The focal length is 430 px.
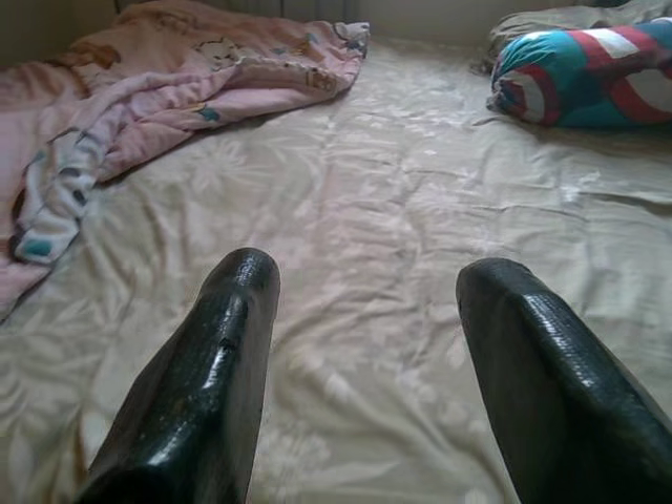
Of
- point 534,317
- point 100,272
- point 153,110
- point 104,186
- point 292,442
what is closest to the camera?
point 534,317

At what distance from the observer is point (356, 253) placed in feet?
1.818

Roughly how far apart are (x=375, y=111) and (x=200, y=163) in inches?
16.73

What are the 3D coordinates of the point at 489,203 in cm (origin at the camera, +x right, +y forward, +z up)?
(25.5, 68.9, 8.3)

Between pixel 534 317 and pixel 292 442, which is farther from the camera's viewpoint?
pixel 292 442

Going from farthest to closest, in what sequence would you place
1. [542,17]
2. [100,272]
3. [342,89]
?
[542,17] → [342,89] → [100,272]

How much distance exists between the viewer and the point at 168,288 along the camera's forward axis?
468 millimetres

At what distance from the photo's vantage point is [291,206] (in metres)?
0.618

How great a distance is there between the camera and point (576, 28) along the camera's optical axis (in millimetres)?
1055

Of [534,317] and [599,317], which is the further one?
[599,317]

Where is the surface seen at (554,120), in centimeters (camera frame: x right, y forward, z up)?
(49.0, 92.7, 29.7)

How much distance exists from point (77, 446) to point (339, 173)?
51.5 centimetres

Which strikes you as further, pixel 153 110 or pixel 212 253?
pixel 153 110

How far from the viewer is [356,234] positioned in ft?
1.916

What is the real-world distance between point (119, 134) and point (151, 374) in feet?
2.187

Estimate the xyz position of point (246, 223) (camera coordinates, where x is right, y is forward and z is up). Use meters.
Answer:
(-0.119, 0.574, 0.042)

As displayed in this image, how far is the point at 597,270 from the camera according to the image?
0.582 m

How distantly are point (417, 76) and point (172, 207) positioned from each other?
82.7cm

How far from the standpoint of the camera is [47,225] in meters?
0.484

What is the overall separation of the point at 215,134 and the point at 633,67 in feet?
2.831

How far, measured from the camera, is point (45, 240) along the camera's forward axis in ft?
1.548

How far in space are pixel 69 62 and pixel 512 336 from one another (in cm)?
106.2

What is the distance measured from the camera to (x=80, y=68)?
0.832 metres
